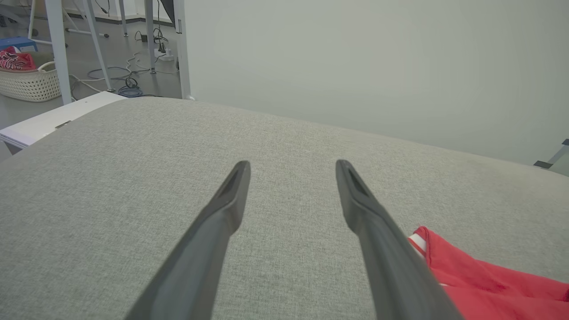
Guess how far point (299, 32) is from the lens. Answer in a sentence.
The camera is 549 millimeters from point (299, 32).

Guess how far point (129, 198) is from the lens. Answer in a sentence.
The camera is 217 millimeters from point (129, 198).

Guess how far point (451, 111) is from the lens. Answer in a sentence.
The camera is 611 millimeters from point (451, 111).

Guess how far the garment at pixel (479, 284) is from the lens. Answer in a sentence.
The camera is 181 millimeters from the garment at pixel (479, 284).

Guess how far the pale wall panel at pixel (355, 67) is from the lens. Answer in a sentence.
The camera is 580 millimeters from the pale wall panel at pixel (355, 67).

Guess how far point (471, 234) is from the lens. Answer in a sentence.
The camera is 243 millimeters from point (471, 234).

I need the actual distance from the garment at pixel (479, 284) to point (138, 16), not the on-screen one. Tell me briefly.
~3236 millimeters

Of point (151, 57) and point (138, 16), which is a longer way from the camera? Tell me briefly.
Point (138, 16), by depth.

